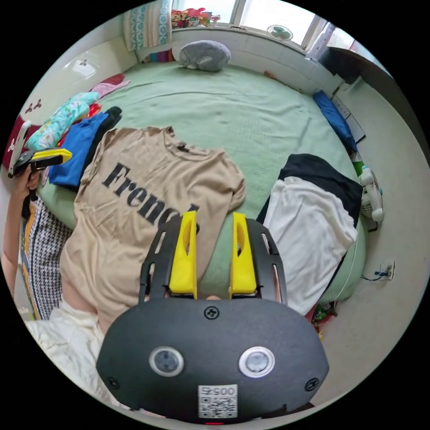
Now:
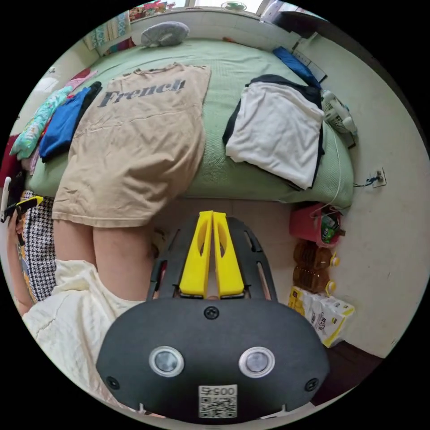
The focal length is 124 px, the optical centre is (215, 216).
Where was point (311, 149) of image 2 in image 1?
[323, 282]
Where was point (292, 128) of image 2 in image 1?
[313, 263]
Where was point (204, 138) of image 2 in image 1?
[212, 258]
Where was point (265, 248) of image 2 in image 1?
hidden
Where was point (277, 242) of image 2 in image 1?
hidden
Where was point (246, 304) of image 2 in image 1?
on the gripper
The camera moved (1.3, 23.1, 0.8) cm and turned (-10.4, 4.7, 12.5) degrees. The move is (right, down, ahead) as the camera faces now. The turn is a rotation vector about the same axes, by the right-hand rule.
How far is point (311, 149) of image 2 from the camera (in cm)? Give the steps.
Same point in image 1: (323, 282)
Lens distortion: too large to triangulate
Depth ≈ 23.9 cm
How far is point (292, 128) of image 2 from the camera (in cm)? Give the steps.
Same point in image 1: (313, 263)
Lens distortion: too large to triangulate
Depth ≈ 22.7 cm
